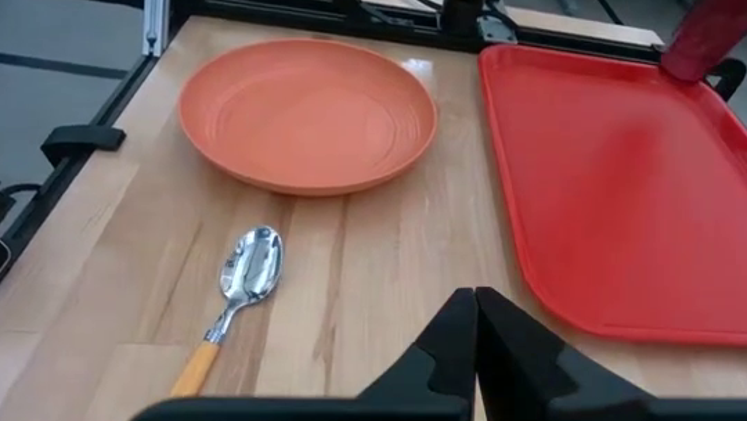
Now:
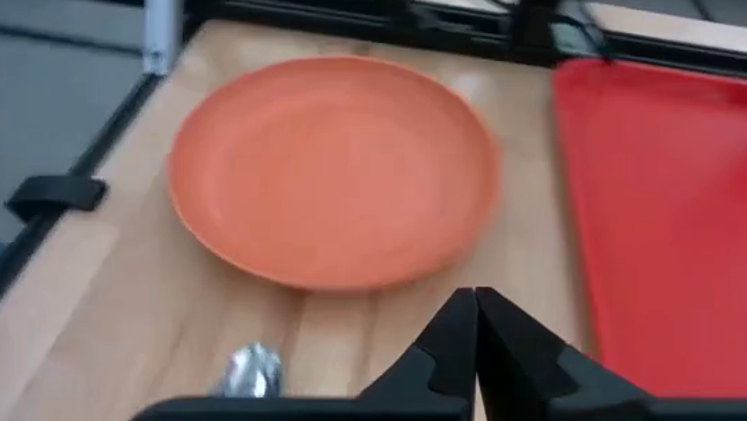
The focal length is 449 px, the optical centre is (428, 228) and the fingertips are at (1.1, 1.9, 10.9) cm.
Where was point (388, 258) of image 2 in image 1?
[354, 175]
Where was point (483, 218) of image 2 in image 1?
[425, 146]
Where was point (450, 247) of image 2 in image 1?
[401, 166]
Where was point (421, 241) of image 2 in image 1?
[379, 164]
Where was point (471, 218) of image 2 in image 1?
[416, 148]
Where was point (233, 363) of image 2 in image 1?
[241, 247]
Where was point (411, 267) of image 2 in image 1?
[372, 178]
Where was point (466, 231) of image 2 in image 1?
[413, 157]
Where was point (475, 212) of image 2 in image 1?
[419, 144]
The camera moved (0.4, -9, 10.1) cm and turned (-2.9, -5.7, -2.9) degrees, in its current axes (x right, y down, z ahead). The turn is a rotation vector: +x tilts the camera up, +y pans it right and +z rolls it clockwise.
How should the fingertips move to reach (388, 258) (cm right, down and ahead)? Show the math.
In image 1: (354, 175)
Lens distortion: small
Corrected for the turn = (354, 175) rotated by (2.9, 5.7, 2.9) degrees = (402, 150)
Shift in y = 150 - 258 = -108 px
Pixels from centre = 150 - 228 = -78 px
Depth = (focal length * move down - pixels from centre * move ahead) / shift = (449 * (-9) - (-78) * 10.1) / (-108) = (-4041 - (-787.8)) / (-108) = -3253.2 / (-108) = 30.1 cm
Right of the camera = (x - centre x) * depth / focal length = (388 - 428) * 30.1 / 449 = -2.7 cm
Down from the camera = (y - centre y) * depth / focal length = (258 - 228) * 30.1 / 449 = 2.0 cm
From the fingertips = (right, down, depth) - fingertips = (-2.7, 2.0, 30.1) - (1.1, 1.9, 10.9) = (-3.8, 0.1, 19.2) cm
Would closing now pinch that exact spot? no
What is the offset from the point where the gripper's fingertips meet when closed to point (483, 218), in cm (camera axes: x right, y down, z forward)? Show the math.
In image 1: (425, 146)
Lens distortion: small
Corrected for the turn = (425, 146) rotated by (2.9, 5.7, 2.9) degrees = (475, 123)
Shift in y = 123 - 218 = -95 px
Pixels from centre = 123 - 228 = -105 px
Depth = (focal length * move down - pixels from centre * move ahead) / shift = (449 * (-9) - (-105) * 10.1) / (-95) = (-4041 - (-1060.5)) / (-95) = -2980.5 / (-95) = 31.4 cm
Right of the camera = (x - centre x) * depth / focal length = (483 - 428) * 31.4 / 449 = 3.8 cm
Down from the camera = (y - centre y) * depth / focal length = (218 - 228) * 31.4 / 449 = -0.7 cm
From the fingertips = (right, down, depth) - fingertips = (3.8, -0.7, 31.4) - (1.1, 1.9, 10.9) = (2.7, -2.6, 20.5) cm
Would closing now pinch that exact spot? no
